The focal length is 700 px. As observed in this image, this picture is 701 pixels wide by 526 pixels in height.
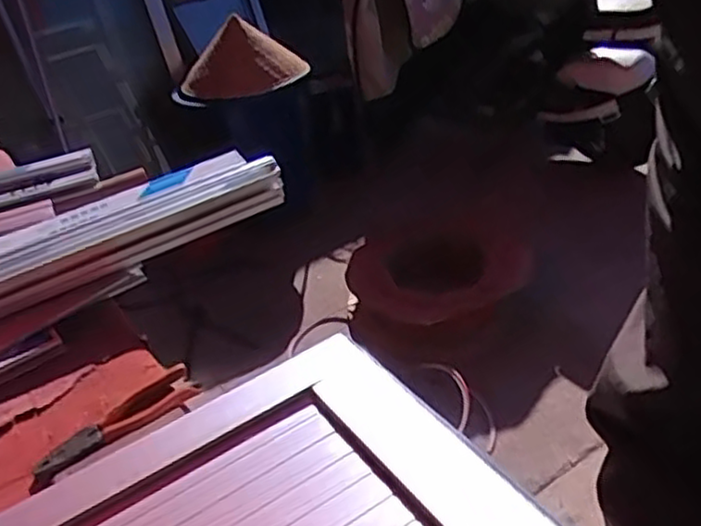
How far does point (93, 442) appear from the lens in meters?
0.67

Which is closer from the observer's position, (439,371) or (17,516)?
(17,516)

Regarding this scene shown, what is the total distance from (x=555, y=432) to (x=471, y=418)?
0.18 metres

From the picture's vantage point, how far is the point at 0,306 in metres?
0.79

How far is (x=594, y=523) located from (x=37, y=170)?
119.1cm

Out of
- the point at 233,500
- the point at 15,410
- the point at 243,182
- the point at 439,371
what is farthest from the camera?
the point at 439,371

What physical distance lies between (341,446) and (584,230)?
54.38 inches

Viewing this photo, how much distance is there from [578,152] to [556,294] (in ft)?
2.85

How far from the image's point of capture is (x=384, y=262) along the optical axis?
6.621 ft

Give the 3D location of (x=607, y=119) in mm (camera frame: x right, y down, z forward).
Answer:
(784, -438, 2169)

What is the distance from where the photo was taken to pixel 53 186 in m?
1.08

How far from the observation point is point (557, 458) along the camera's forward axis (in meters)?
1.51

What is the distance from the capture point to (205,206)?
0.89 m

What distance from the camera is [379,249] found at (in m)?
2.07

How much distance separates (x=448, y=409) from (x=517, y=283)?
14.97 inches

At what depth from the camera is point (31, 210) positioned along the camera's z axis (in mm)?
1022

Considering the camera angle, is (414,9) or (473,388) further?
(414,9)

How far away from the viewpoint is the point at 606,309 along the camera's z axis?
1716 millimetres

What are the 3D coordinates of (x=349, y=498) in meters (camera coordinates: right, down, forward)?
(-0.001, 0.192, 0.569)

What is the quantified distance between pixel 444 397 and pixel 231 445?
1.02 meters

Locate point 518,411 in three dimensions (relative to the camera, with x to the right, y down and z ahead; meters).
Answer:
(0.379, 0.336, 1.597)

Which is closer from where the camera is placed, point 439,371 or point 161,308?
point 439,371

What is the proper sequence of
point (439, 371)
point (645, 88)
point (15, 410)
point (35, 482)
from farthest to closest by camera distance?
point (645, 88)
point (439, 371)
point (15, 410)
point (35, 482)
